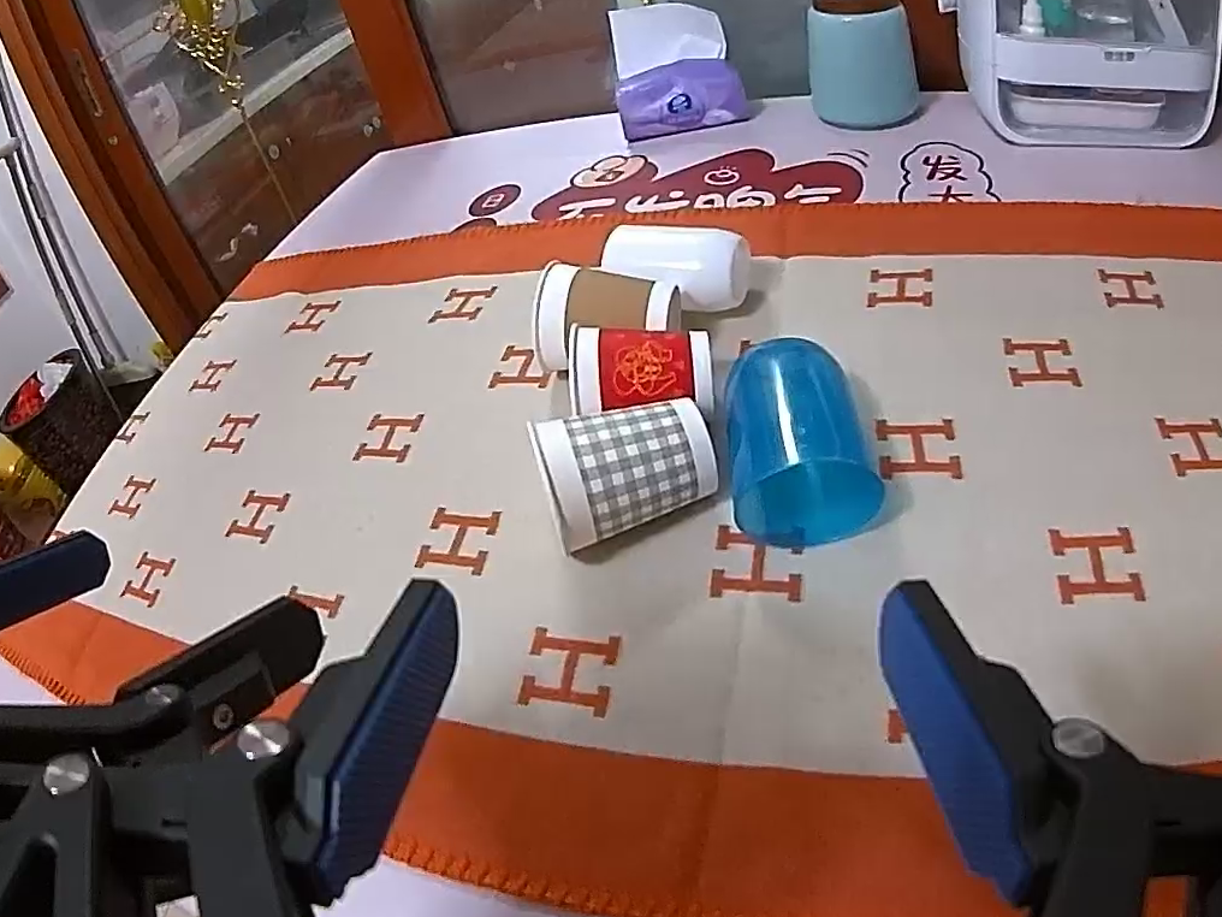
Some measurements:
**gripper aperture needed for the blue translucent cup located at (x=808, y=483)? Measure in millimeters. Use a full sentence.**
The estimated width of the blue translucent cup located at (x=808, y=483) is 68 mm.

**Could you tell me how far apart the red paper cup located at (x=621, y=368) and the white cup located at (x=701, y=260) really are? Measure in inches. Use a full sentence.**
The actual distance between the red paper cup located at (x=621, y=368) and the white cup located at (x=701, y=260) is close to 4.7 in.

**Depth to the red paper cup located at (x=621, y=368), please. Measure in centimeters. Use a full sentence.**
The red paper cup located at (x=621, y=368) lies at roughly 40.3 cm from the camera.

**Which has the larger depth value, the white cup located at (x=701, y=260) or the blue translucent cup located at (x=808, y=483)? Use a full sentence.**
Between the white cup located at (x=701, y=260) and the blue translucent cup located at (x=808, y=483), the one lying at greater depth is the white cup.

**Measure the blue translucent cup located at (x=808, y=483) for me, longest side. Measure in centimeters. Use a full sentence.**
From one end to the other, the blue translucent cup located at (x=808, y=483) is roughly 10.9 cm.

